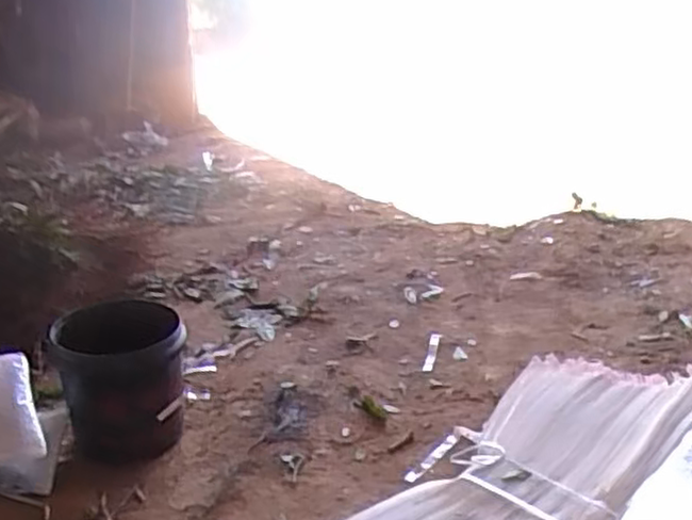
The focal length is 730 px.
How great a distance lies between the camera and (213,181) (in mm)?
2809

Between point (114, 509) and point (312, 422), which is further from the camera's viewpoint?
point (312, 422)

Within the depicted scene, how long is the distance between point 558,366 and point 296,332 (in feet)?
2.302

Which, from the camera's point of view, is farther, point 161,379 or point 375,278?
point 375,278

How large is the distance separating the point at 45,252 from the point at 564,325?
128.7 centimetres

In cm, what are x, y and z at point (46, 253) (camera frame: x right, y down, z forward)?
(-67.6, -1.6, 164.0)

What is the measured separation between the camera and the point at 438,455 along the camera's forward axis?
4.616 ft

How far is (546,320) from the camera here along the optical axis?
1.919m

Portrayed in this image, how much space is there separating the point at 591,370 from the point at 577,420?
17.1 cm

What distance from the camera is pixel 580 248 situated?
231.7 centimetres

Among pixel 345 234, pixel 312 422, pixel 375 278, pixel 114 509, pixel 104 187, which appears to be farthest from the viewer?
pixel 104 187

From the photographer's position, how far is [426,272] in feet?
7.079

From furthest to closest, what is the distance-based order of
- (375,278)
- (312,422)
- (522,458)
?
1. (375,278)
2. (312,422)
3. (522,458)

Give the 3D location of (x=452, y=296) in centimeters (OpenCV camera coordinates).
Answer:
(30.2, 10.4, 205.3)

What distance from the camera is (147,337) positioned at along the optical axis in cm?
136.1

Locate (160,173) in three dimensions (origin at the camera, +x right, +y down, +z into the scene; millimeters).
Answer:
(-728, -340, 2852)

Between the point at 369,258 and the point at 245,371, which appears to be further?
the point at 369,258

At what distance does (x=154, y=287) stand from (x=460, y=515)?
1315mm

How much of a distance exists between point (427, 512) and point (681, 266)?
1.561 m

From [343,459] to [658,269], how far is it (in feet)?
4.242

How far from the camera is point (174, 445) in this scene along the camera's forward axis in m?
1.445

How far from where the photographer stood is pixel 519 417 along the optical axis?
1229 mm

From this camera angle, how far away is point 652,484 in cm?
96.0
